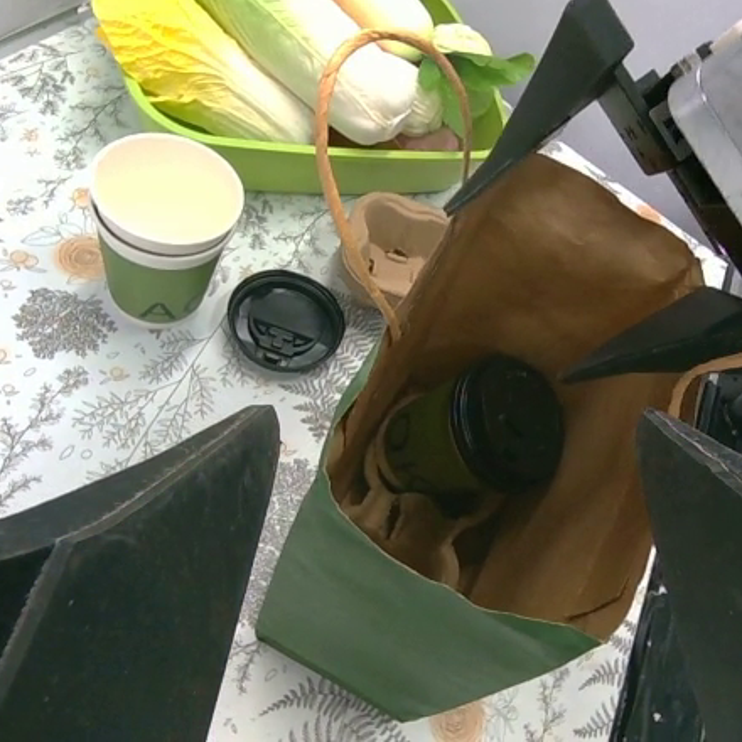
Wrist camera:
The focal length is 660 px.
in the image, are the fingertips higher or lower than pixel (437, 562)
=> Higher.
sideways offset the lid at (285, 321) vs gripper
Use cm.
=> Left by 14.3 centimeters.
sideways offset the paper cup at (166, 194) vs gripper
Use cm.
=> Left by 18.4 centimeters.
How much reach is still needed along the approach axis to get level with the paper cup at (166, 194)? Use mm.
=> ~248 millimeters.
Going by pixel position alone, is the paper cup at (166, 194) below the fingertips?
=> No.
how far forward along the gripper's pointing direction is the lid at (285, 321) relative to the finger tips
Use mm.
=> ~273 millimeters.
